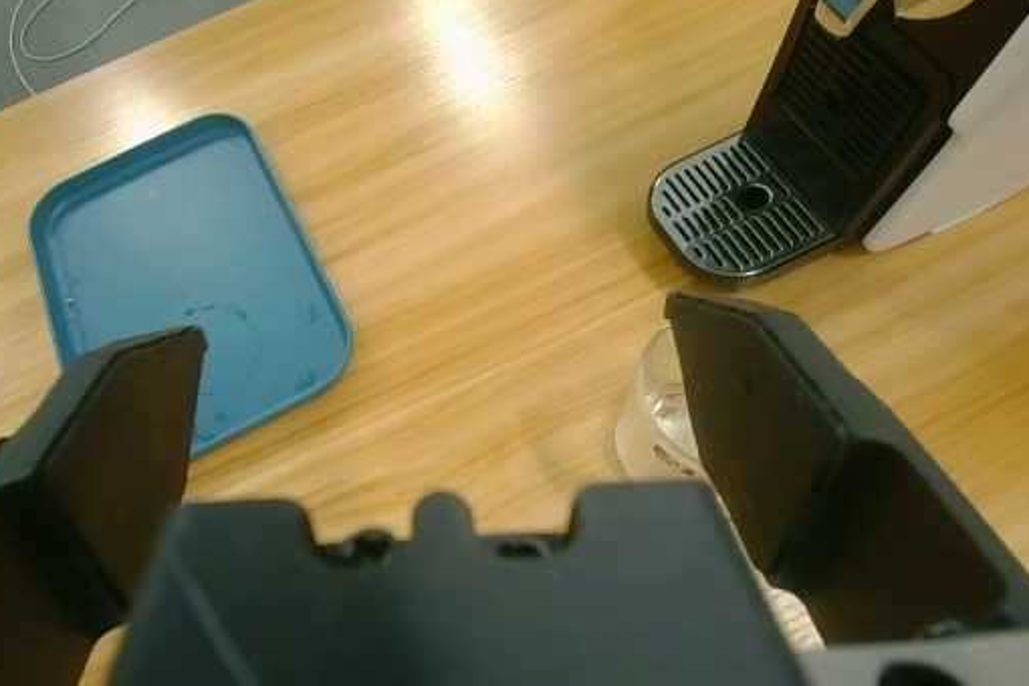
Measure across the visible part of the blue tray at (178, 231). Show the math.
Actual size ≈ 17.1 cm
Edges: (59, 354), (303, 232)
Size in the image = √((303 - 59)² + (354 - 232)²) = 273 px
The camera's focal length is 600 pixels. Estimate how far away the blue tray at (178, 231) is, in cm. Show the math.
Depth = focal length × actual size / size in the image = 600 × 17.1 / 273 = 37.6 cm
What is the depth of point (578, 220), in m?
0.37
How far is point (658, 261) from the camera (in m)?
0.35
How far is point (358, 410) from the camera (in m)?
0.34
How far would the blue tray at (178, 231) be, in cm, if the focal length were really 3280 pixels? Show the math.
Depth = focal length × actual size / size in the image = 3280 × 17.1 / 273 = 205.5 cm
